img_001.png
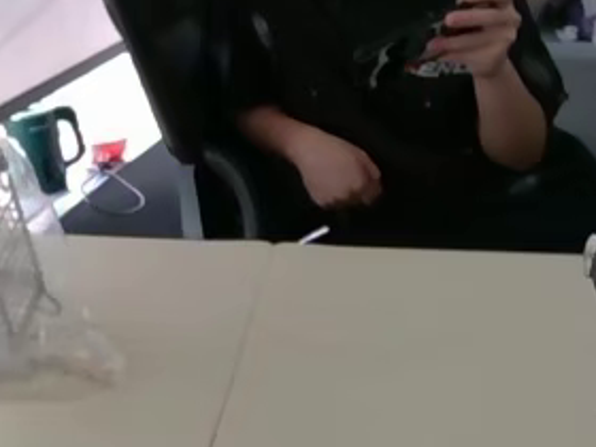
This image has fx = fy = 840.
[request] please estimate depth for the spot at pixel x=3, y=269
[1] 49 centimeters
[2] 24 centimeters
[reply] [1] 49 centimeters
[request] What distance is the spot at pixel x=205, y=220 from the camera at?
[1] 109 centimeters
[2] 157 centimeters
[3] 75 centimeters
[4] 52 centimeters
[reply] [1] 109 centimeters
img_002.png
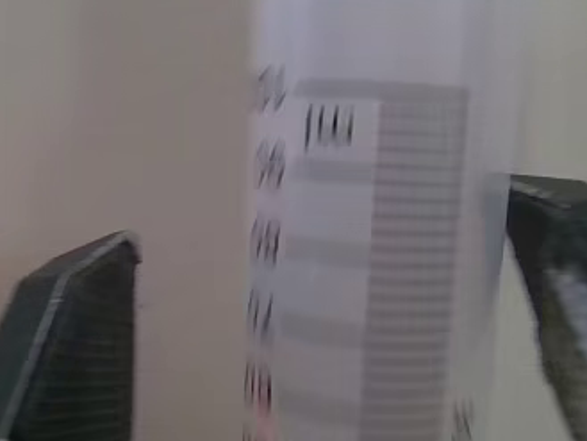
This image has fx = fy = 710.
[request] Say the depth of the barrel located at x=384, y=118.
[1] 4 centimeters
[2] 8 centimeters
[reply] [2] 8 centimeters
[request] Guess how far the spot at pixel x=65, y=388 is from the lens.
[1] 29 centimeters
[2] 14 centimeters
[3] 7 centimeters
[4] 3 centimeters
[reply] [3] 7 centimeters
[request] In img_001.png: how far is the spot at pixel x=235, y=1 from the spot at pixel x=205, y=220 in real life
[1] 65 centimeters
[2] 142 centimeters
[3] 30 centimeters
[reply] [3] 30 centimeters
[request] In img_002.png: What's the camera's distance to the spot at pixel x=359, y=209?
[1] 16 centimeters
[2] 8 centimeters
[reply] [2] 8 centimeters
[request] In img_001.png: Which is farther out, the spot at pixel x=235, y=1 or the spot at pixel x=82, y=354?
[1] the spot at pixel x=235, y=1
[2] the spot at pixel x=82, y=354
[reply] [1] the spot at pixel x=235, y=1
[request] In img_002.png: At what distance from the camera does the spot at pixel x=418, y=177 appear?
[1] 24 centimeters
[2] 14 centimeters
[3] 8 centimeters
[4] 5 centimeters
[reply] [3] 8 centimeters
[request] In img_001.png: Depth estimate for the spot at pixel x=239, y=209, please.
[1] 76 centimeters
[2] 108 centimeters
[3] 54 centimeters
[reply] [2] 108 centimeters
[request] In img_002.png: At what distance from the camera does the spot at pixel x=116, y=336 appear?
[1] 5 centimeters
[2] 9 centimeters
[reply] [2] 9 centimeters
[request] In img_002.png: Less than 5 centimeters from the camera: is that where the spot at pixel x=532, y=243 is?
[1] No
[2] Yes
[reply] [1] No
